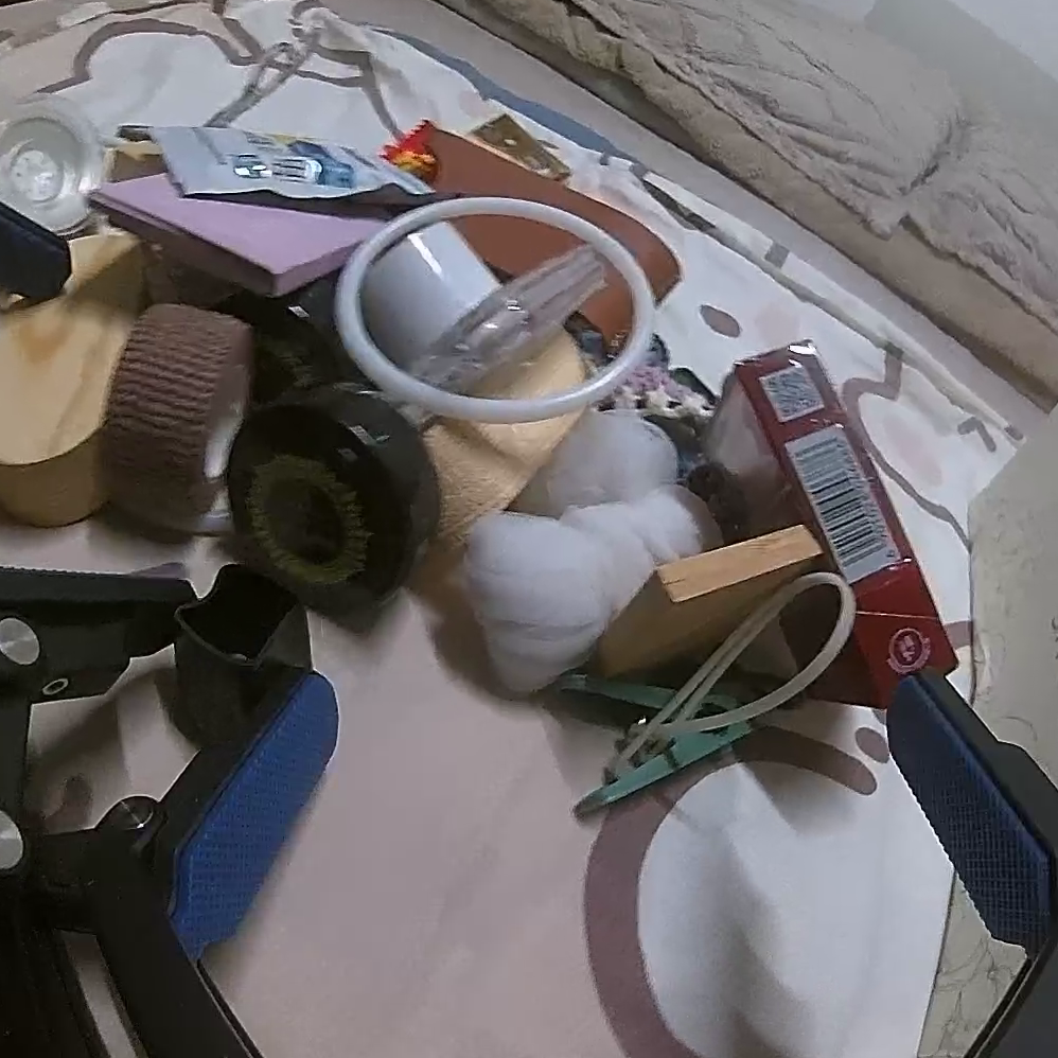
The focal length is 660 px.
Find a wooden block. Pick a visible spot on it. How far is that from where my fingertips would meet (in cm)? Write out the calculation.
Where the fingertips would meet: at (621, 666), depth ≈ 12.9 cm
Wooden block: at (689, 604), depth ≈ 12.1 cm
Ahead = object depth − fingertip depth = 12.1 − 12.9 = -0.8 cm
Right of the fingertips ≈ 1.3 cm
Down from the fingertips ≈ -1.4 cm
Distance = √(ahead² + right² + down²) = √((-0.8)² + 1.3² + (-1.4)²) = 2.1 cm
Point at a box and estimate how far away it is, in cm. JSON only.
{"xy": [782, 431], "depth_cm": 14.5}
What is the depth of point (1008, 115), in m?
0.813
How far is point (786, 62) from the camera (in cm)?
66.2
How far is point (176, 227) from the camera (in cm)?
11.9
